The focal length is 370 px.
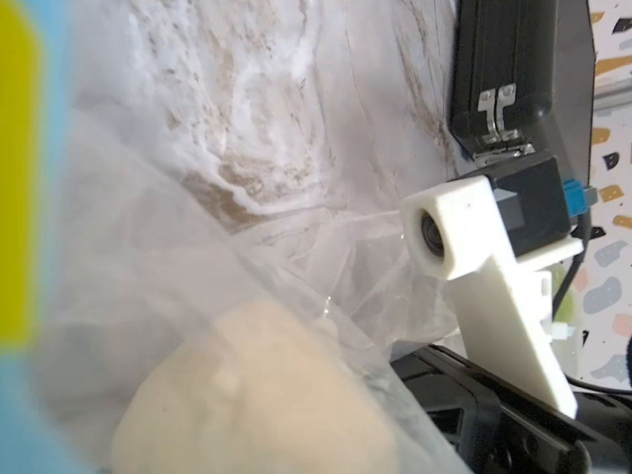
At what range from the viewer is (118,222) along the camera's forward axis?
10.4 cm

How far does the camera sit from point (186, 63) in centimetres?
12.5

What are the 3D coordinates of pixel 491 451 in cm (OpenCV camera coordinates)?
(6.0, 7.1, 13.7)

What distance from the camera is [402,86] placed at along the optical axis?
10.24 inches

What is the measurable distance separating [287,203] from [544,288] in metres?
0.10

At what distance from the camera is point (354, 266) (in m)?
0.21

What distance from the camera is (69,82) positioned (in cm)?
9.5

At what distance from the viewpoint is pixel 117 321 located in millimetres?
101

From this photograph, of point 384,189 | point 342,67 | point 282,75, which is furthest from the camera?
point 384,189

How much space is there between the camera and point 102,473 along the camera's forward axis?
0.09 meters

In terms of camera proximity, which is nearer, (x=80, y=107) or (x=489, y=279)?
(x=80, y=107)

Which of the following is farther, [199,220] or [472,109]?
[472,109]

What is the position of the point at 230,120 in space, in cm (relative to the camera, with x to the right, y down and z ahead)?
(-3.3, -4.0, 14.1)

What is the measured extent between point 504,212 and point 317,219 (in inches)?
3.03

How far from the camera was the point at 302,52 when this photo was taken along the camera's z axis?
17.7cm

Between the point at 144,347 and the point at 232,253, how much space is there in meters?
0.05

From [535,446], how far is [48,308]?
0.493ft

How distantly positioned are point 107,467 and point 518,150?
336mm

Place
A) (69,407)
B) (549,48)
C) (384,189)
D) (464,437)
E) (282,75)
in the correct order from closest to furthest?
(69,407), (464,437), (282,75), (384,189), (549,48)

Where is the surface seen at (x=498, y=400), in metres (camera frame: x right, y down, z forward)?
(0.063, 0.055, 0.140)

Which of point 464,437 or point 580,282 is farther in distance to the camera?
point 580,282

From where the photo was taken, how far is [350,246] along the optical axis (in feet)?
0.68

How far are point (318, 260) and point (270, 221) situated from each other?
0.122 feet
